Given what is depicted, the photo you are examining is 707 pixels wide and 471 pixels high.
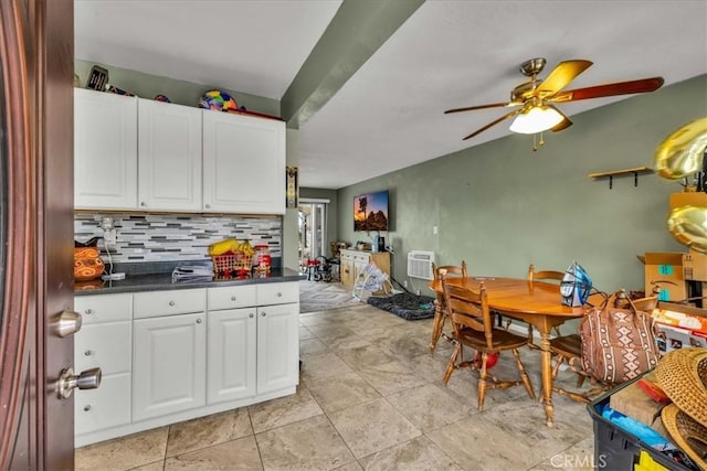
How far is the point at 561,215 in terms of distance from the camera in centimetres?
311

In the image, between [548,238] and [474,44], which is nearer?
[474,44]

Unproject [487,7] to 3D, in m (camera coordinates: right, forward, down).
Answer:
(0.68, 1.51, -1.16)

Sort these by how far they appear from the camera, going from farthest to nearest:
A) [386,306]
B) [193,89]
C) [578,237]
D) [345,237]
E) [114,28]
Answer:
1. [345,237]
2. [386,306]
3. [578,237]
4. [193,89]
5. [114,28]

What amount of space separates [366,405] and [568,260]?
2.55 m

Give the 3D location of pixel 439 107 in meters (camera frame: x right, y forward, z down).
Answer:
(0.79, 2.75, -1.18)

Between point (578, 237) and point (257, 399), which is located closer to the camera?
point (257, 399)

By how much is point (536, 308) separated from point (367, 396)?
1.27m

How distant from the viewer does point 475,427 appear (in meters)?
1.79

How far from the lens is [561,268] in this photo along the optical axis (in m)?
3.13

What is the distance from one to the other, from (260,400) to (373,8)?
7.76 ft

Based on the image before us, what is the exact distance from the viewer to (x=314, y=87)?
2.00 meters

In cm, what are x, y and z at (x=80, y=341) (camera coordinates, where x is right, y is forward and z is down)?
(-142, 155, 55)

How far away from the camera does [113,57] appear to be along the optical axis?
79.9 inches

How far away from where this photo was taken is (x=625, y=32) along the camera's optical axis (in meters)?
1.73

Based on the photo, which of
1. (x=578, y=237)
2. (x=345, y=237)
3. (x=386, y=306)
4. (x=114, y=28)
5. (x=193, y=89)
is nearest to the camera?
(x=114, y=28)

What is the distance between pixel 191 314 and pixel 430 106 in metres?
2.54

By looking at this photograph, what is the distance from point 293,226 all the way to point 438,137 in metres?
2.19

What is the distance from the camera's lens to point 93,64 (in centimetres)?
206

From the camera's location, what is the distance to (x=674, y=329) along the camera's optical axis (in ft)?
6.11

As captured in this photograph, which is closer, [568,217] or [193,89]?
[193,89]

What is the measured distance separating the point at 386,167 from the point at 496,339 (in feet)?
12.6

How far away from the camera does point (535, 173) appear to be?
3.35 metres
